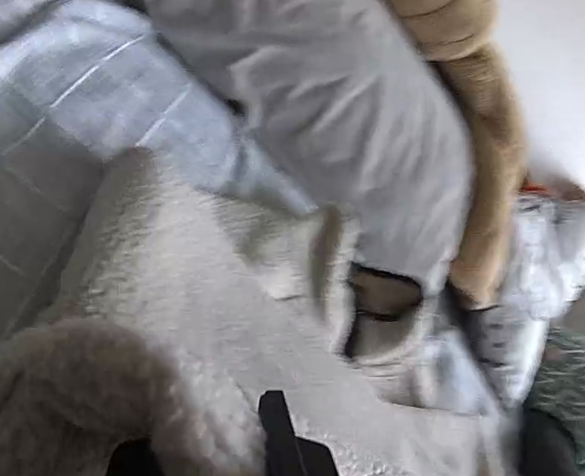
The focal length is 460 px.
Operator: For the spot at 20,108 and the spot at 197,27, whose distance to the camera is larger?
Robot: spot at 197,27
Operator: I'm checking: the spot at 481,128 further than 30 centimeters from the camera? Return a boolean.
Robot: true
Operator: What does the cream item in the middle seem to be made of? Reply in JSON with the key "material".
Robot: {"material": "fleece"}
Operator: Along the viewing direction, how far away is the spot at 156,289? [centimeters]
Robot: 21.5
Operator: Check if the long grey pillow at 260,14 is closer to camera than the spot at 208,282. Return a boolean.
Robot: false
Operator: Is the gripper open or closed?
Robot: The gripper looks open, with a gap between its two black fingers.
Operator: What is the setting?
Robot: It looks like a bed with soft bedding piled on it.
